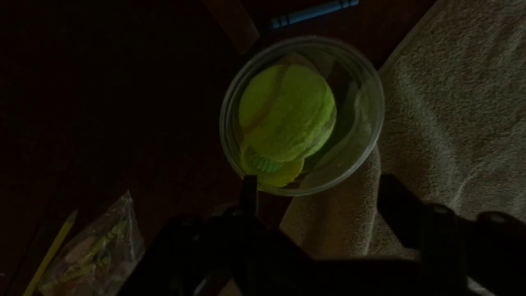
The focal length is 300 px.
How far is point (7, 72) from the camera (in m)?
0.233
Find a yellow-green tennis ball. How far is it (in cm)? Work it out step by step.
Pixel: (287, 110)
Edge pixels: (239, 123), (334, 101)
Size in the image = √((334 − 239)² + (123 − 101)²) = 98 px
Actual size ≈ 5.7 cm
Distance = focal length × actual size / size in the image = 300 × 5.7 / 98 = 17.4 cm
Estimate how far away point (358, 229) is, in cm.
33.4
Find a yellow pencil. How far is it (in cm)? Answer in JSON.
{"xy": [51, 253], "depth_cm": 30.9}
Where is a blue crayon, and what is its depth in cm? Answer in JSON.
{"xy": [314, 15], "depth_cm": 24.6}
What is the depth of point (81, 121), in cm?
25.8
